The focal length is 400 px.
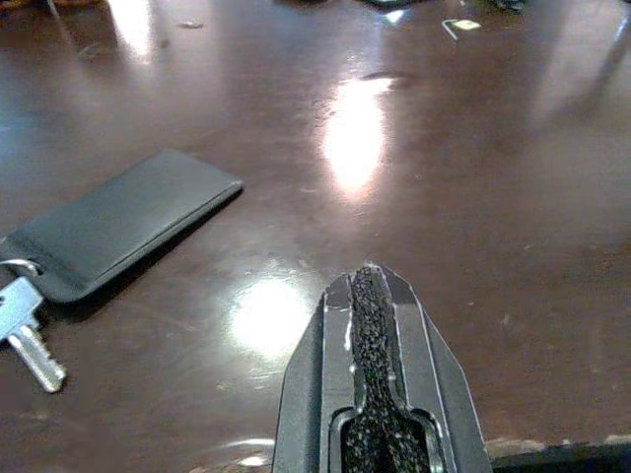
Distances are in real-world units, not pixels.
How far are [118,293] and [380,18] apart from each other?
39.4 centimetres

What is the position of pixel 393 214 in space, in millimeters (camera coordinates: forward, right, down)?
(190, 36, -11)

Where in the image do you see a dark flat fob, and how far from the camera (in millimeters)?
(119, 221), 185 millimeters

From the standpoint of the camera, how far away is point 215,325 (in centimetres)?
14.7

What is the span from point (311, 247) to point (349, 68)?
20.8 centimetres

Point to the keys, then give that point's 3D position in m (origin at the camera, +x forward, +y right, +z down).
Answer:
[25, 331], at (0.143, -0.105, 0.034)

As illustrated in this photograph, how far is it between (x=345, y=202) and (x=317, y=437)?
0.143 m

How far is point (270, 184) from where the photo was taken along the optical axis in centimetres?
21.0

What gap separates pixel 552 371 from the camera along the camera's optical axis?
5.21 inches

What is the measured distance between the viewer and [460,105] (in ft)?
0.886

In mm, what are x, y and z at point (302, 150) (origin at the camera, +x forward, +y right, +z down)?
(234, -9, -51)

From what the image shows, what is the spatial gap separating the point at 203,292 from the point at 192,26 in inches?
14.71

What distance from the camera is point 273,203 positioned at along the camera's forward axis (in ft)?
0.651

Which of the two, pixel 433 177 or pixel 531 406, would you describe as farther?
pixel 433 177

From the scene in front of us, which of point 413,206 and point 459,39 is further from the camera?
point 459,39

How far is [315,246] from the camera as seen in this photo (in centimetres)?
17.6

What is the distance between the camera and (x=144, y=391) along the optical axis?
0.423ft

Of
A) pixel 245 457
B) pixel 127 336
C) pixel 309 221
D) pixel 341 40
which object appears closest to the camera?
pixel 245 457

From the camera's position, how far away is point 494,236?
17.9 centimetres
